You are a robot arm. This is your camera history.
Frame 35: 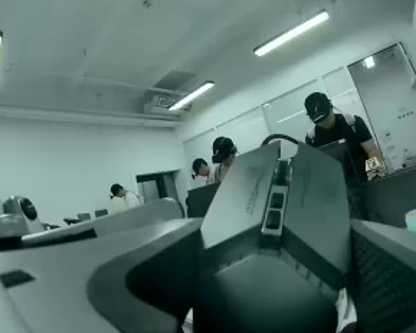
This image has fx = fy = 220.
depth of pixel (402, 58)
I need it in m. Pixel (402, 58) sits about 1.96 m away.
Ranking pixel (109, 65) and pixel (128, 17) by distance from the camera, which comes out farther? It would be pixel (109, 65).
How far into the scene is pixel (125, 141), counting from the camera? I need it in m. 4.78 m, roughly.
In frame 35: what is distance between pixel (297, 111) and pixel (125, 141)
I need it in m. 3.55 m or so.
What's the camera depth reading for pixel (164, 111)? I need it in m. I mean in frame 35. Close to 5.00 m.
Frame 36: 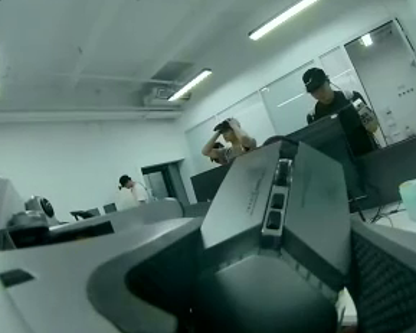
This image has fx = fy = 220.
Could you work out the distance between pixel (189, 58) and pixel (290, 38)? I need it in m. Just about 2.16 m.
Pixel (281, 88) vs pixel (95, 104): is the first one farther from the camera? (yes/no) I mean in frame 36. no
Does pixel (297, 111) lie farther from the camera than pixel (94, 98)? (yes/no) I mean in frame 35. no
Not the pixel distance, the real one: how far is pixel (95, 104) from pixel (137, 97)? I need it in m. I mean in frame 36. It comes to 0.93 m.
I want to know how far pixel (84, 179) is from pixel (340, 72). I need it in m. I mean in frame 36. Straight line: 4.78 m.
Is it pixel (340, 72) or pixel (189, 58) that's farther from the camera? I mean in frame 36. Pixel (189, 58), by depth.
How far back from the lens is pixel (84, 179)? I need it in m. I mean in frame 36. Somewhere near 4.20 m.
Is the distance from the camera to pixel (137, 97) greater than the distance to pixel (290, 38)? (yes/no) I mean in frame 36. yes
